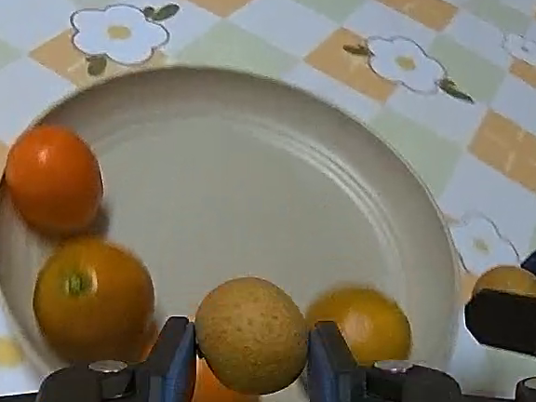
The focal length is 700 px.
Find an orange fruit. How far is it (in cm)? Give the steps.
Pixel: (53, 177)
Edges: (53, 126), (53, 235)
Size in the image = 235 - 126 = 109 px
Real size ≈ 4.3 cm
Depth = focal length * real size / size in the image = 700 * 4.3 / 109 = 27.6 cm
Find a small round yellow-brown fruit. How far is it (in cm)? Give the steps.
Pixel: (249, 324)
Edges: (244, 277), (257, 393)
Size in the image = sqrt((257 - 244)^2 + (393 - 277)^2) = 117 px
Real size ≈ 2.6 cm
Depth = focal length * real size / size in the image = 700 * 2.6 / 117 = 15.6 cm
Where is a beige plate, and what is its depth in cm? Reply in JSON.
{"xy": [228, 173], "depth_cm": 32.5}
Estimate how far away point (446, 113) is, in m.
0.411
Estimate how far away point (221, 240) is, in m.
0.301
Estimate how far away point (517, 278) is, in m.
0.212
